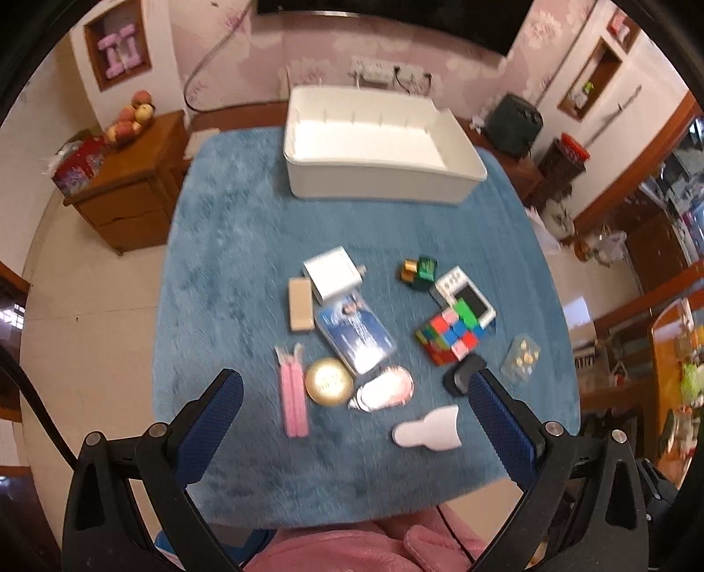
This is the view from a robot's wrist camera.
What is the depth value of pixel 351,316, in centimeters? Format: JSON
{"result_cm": 30.6}
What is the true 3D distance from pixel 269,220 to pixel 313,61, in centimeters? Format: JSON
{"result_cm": 95.3}
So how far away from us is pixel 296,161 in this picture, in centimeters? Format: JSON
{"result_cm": 30.8}
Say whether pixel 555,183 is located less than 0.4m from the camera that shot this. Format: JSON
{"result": false}
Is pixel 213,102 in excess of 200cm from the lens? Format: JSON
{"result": false}
